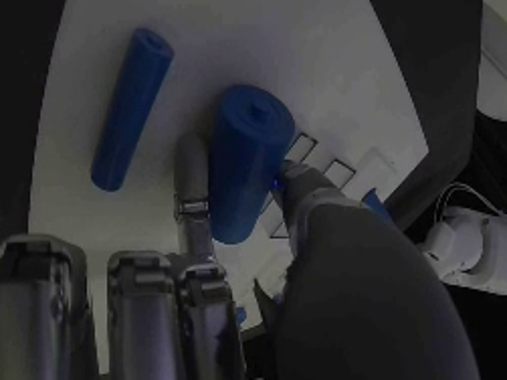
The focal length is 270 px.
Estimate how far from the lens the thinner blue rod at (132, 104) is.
The thinner blue rod at (132, 104) sits about 8.0 cm away.

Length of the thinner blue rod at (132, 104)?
About 5.0 cm.

